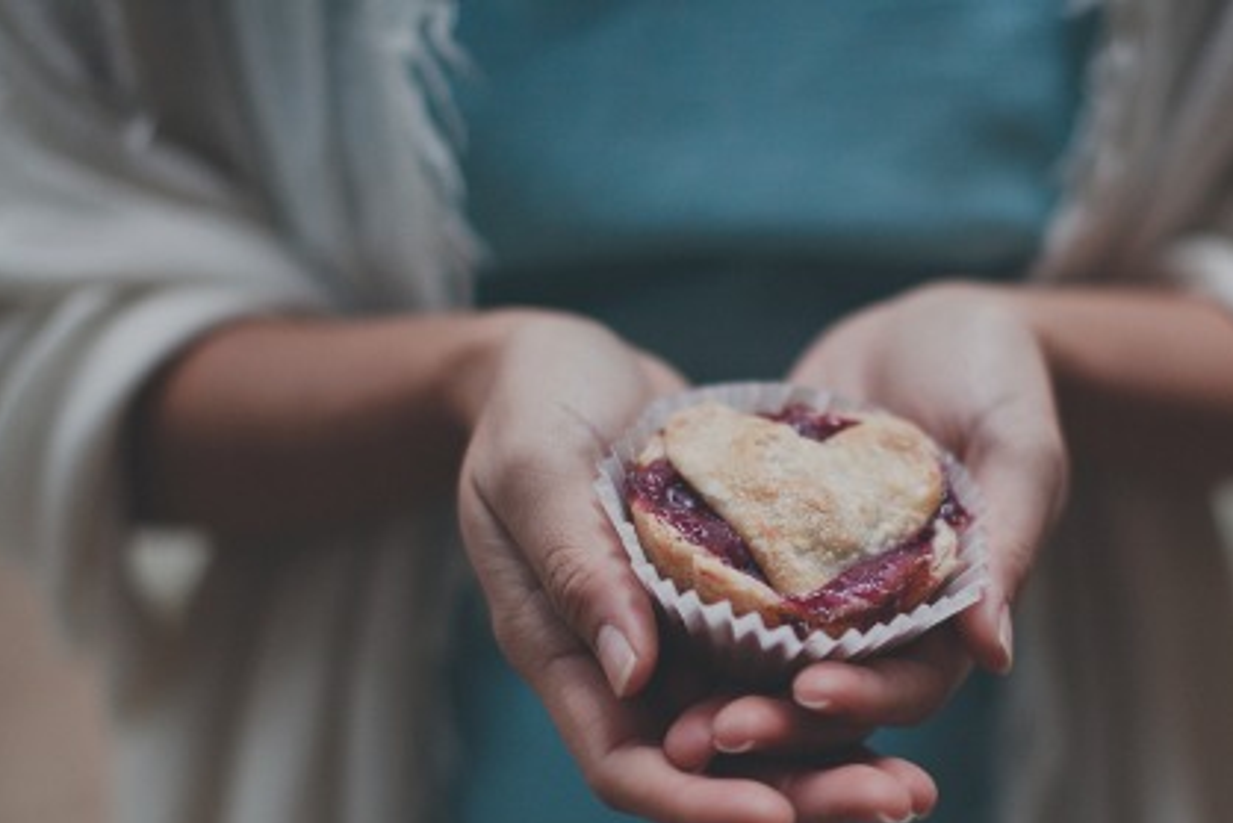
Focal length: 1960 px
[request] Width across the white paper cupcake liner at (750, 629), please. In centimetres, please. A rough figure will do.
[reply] About 7 centimetres across.
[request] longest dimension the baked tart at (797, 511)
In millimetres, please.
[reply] That's around 65 millimetres.
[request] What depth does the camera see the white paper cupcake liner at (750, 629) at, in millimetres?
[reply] I'd say 352 millimetres.
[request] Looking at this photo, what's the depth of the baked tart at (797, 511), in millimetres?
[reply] Approximately 375 millimetres.
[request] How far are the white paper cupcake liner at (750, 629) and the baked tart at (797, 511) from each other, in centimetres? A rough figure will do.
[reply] Roughly 3 centimetres in a straight line.
